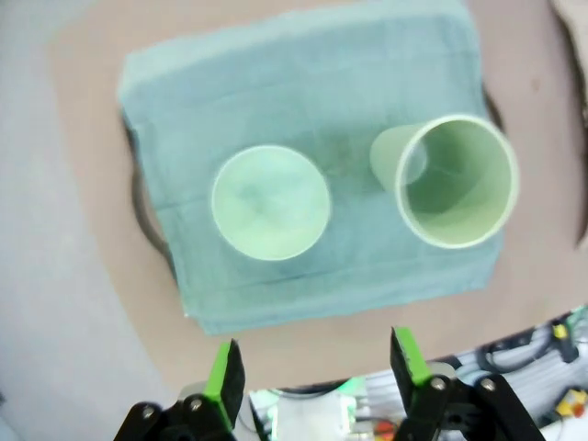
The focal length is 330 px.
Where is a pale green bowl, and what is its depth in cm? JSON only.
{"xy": [271, 203], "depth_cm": 34.5}
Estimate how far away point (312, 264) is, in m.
0.379
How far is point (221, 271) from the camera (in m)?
0.382
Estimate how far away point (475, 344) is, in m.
0.427
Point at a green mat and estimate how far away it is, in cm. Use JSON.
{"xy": [303, 83], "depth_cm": 32.2}
